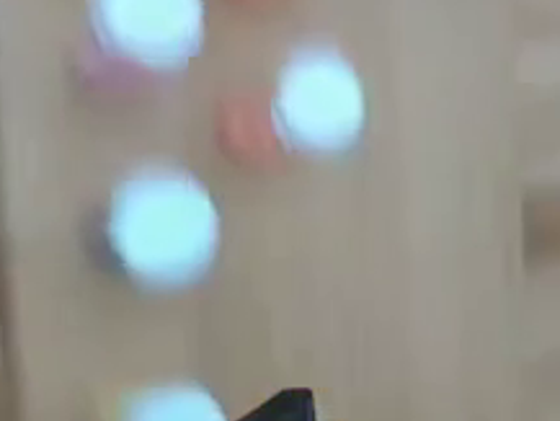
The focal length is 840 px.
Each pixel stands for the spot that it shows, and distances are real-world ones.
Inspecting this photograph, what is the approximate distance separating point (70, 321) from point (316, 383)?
86 millimetres

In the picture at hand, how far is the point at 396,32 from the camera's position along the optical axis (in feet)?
1.05

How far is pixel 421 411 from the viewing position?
0.32 metres

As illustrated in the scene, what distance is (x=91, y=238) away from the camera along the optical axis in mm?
277

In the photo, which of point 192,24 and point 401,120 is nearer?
point 192,24

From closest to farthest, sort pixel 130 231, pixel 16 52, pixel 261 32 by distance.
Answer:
pixel 130 231, pixel 16 52, pixel 261 32

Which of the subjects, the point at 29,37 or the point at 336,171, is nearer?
the point at 29,37

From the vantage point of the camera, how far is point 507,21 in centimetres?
34.1

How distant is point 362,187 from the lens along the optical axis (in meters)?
0.31

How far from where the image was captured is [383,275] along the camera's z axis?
0.31 meters

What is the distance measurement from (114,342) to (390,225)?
0.355 ft

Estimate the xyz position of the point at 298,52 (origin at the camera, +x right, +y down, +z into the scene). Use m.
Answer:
(0.008, -0.056, 0.307)

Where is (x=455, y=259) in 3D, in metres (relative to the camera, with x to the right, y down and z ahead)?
(0.070, 0.019, 0.325)

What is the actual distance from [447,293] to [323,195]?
0.07 m

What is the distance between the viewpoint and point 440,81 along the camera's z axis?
0.33 metres

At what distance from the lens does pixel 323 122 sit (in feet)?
0.80

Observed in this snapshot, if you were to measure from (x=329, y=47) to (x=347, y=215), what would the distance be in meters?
0.06

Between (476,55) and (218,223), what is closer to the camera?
(218,223)

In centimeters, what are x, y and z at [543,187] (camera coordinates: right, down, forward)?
(12.9, -1.2, 39.6)

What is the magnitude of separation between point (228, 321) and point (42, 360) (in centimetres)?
6.0

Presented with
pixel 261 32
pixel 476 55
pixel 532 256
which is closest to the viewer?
pixel 261 32

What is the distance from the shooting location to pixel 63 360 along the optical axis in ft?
0.88

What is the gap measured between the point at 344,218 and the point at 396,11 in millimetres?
82
